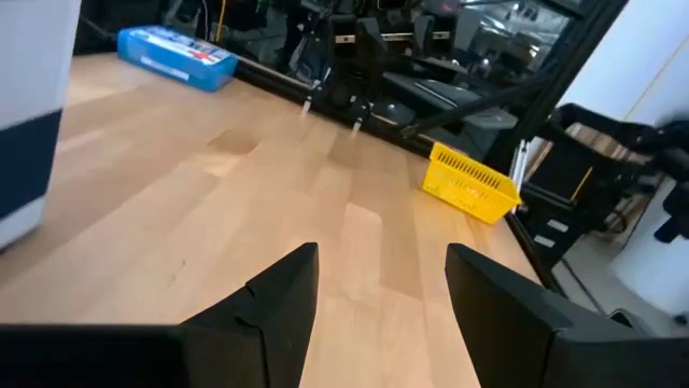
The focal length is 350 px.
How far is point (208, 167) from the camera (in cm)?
37.9
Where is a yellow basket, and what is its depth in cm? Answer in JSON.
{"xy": [460, 181], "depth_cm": 54.3}
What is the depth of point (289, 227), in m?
0.347
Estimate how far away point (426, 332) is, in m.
0.301
